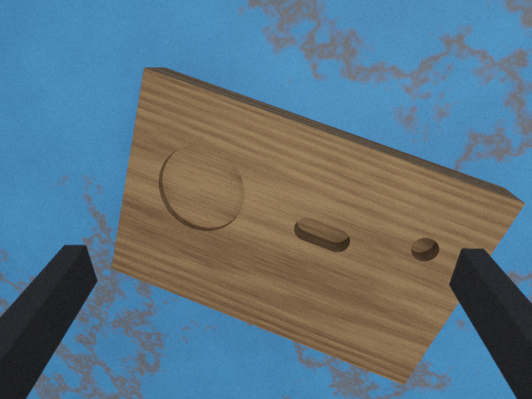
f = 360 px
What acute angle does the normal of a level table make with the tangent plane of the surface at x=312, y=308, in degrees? 90 deg
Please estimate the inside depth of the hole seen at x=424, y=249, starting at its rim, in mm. 9mm
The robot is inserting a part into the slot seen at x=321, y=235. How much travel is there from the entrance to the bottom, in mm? 11mm
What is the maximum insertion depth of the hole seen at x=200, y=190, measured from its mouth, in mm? 4mm
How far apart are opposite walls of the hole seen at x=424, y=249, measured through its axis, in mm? 12mm
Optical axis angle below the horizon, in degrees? 67 deg
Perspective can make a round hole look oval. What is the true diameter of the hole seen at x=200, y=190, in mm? 45mm
